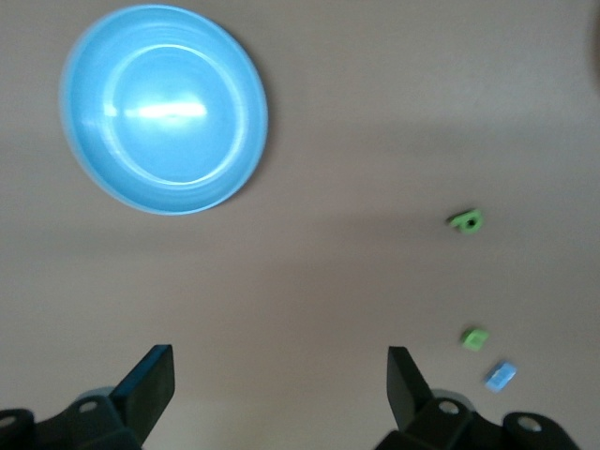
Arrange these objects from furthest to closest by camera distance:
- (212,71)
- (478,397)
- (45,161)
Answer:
(478,397)
(45,161)
(212,71)

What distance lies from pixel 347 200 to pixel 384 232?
0.059 metres

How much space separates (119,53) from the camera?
353 mm

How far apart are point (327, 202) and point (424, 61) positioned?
0.176m

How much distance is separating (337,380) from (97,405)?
0.416 meters

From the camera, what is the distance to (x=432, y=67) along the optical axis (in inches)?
14.61

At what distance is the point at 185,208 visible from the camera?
388 mm

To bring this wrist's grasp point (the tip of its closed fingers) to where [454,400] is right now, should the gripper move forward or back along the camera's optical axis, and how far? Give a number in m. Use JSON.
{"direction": "back", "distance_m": 0.058}

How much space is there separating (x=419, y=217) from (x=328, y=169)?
119mm

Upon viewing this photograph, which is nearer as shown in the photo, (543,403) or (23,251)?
(23,251)

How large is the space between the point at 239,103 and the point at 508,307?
0.404 metres

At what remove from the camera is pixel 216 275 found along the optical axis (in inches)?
17.02

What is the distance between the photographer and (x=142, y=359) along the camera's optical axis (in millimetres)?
135

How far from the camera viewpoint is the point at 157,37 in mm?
350

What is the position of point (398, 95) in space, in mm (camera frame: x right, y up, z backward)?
(100, 140, -378)

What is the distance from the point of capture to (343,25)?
35.9 cm

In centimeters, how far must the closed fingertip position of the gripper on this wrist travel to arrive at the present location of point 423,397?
7.0

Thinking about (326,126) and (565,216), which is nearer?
(326,126)

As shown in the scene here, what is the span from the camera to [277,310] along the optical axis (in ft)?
1.467

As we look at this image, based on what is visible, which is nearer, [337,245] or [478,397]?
[337,245]

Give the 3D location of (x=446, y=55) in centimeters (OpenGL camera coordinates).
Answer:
(14.7, 17.7, -36.8)

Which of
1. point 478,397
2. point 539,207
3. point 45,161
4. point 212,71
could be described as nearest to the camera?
point 212,71

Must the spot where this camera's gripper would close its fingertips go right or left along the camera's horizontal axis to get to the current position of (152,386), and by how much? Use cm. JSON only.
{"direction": "left", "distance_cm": 4.4}

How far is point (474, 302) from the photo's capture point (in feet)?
1.478

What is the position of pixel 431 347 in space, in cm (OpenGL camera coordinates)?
(16.7, -15.3, -46.8)

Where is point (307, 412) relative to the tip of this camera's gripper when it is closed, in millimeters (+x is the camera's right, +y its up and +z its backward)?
(17, -187, -328)

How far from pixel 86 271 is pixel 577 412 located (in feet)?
2.215
